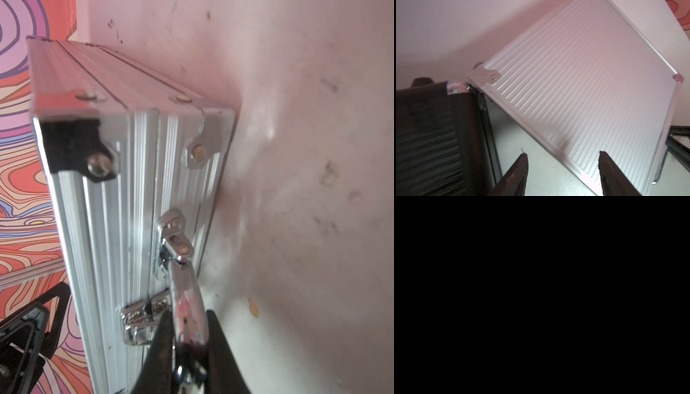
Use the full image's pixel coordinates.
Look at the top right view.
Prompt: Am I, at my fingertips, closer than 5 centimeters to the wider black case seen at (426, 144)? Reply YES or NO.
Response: NO.

